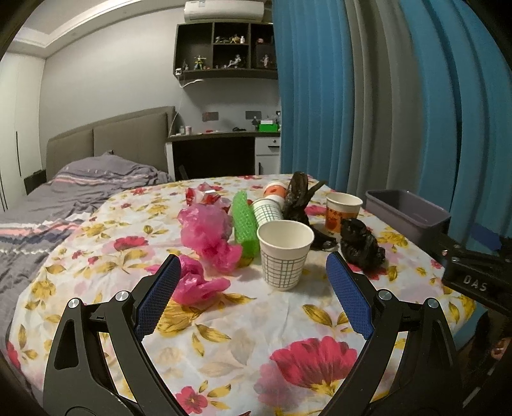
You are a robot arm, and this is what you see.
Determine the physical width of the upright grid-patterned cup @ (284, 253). approximately 0.060 meters
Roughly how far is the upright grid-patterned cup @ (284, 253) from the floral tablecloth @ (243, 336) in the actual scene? approximately 0.107 meters
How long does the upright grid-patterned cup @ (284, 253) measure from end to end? approximately 0.094 meters
